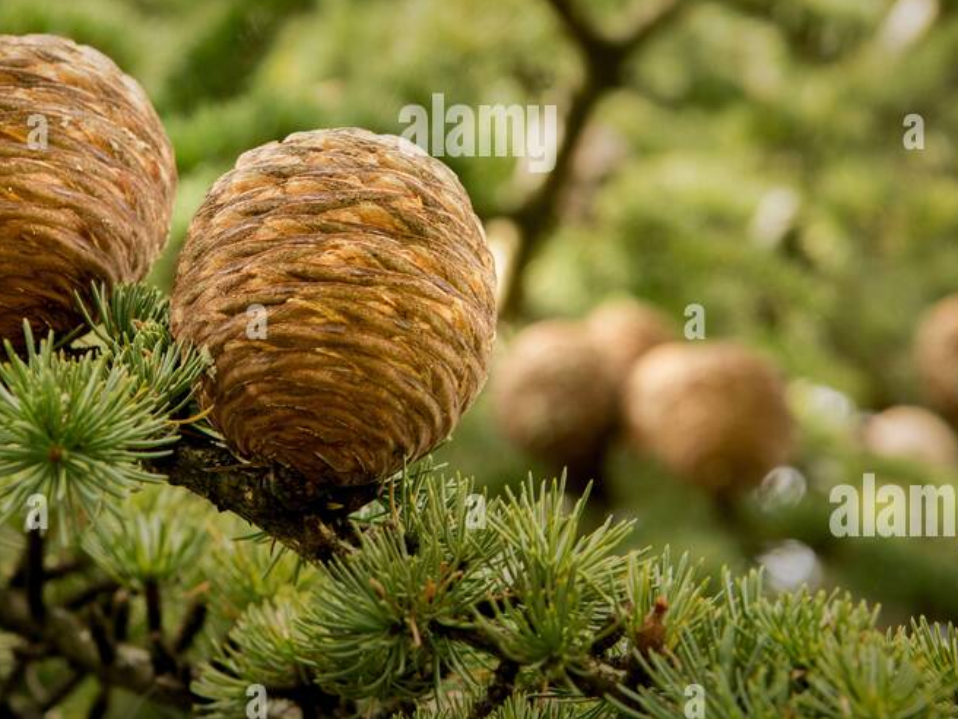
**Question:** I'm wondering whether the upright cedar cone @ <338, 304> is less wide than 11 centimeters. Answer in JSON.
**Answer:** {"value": true}

